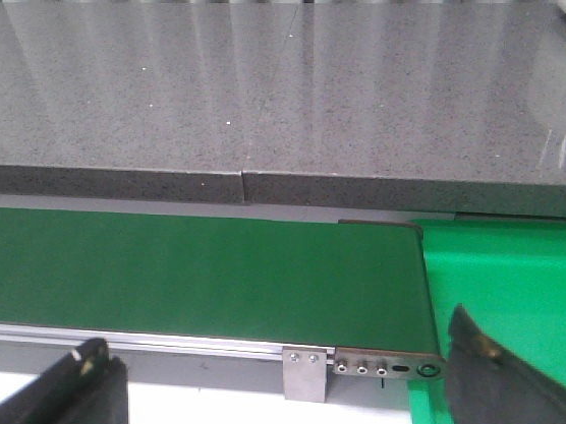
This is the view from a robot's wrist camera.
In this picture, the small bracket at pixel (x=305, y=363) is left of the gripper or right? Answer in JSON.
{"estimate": "right"}
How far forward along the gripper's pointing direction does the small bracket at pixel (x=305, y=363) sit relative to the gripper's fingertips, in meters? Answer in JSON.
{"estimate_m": 0.227}
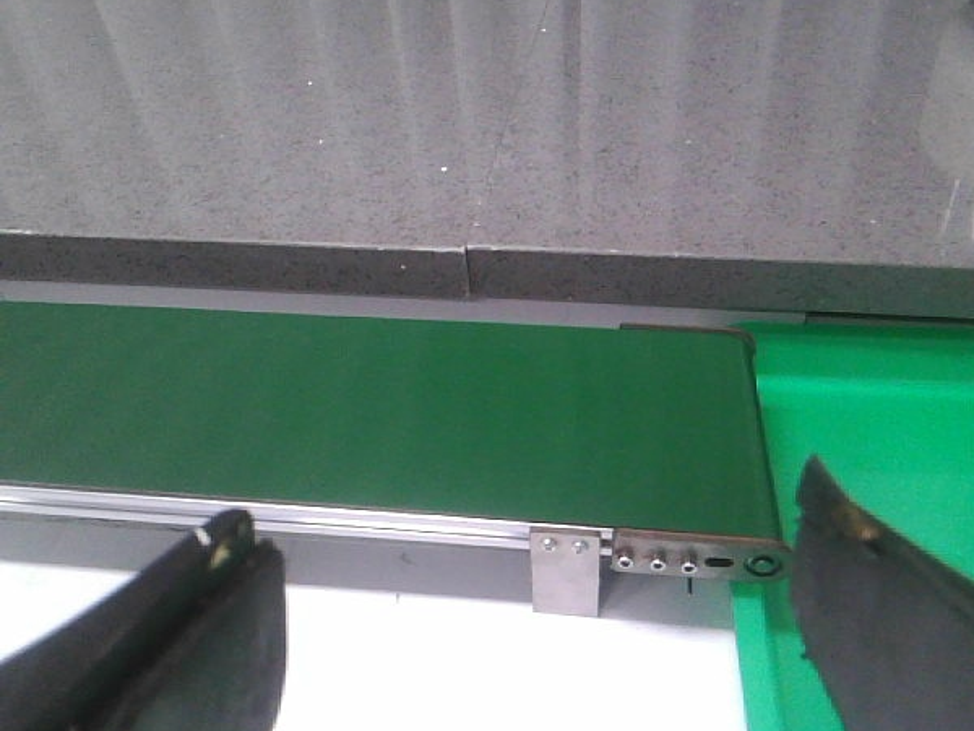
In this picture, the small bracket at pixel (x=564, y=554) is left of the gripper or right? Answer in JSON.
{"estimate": "right"}
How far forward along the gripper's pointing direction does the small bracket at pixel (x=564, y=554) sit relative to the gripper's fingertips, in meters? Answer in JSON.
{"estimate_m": 0.226}
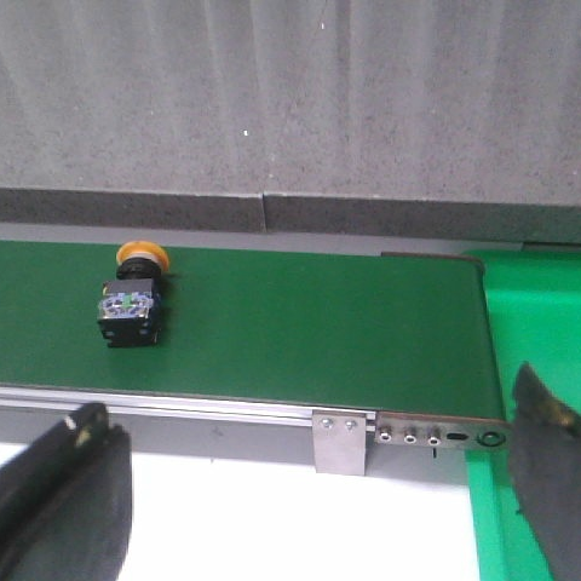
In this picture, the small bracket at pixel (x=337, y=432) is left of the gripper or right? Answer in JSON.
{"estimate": "right"}
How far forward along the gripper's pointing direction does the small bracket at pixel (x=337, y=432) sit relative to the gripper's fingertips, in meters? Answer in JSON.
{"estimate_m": 0.219}
